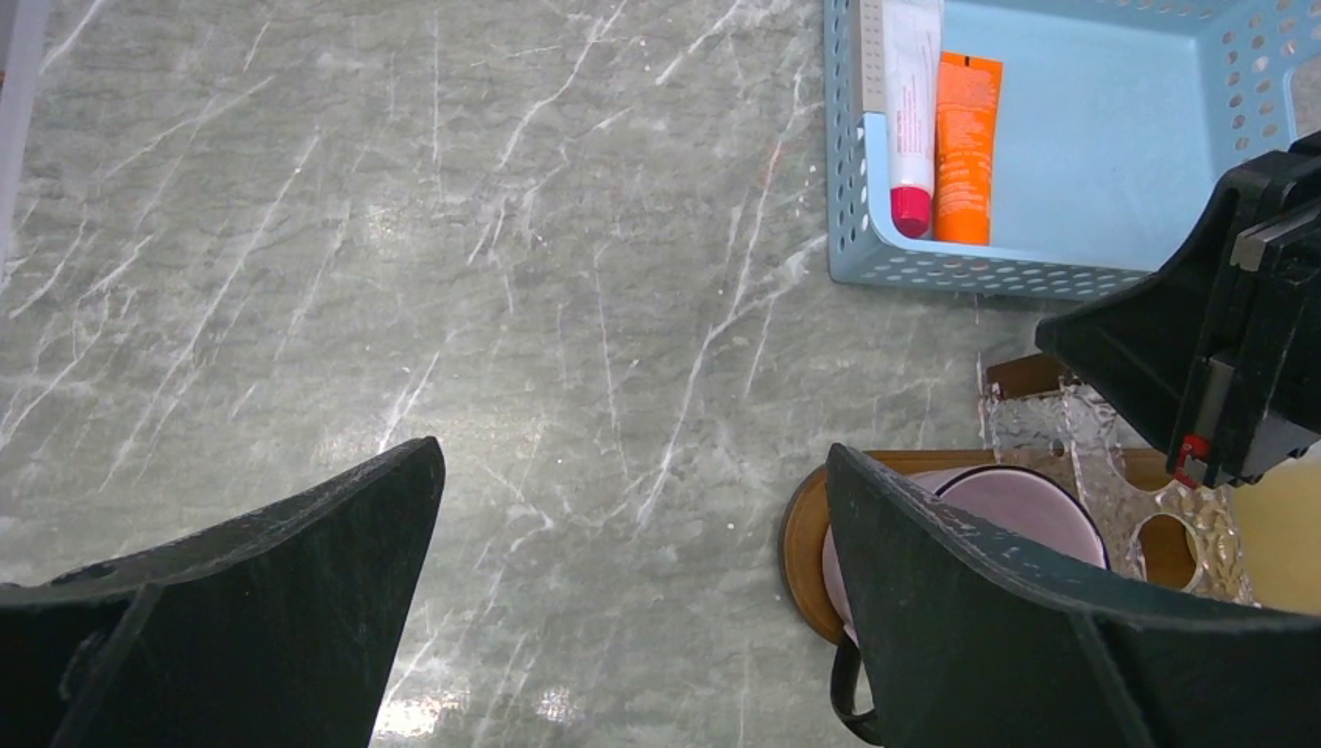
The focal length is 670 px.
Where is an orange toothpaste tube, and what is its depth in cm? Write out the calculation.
Pixel: (969, 74)
Edges: (936, 147), (992, 151)
Apparent size = √((992 - 936)² + (151 - 147)²) = 56 px
Actual size ≈ 3.1 cm
Distance from the camera = focal length · actual size / apparent size = 670 · 3.1 / 56 = 37.1 cm
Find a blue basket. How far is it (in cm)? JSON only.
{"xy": [1144, 94], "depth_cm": 43.8}
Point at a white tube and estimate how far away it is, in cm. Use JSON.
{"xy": [905, 108], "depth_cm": 38.0}
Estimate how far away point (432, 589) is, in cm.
32.4
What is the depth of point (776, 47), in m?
0.40
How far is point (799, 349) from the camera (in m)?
0.37
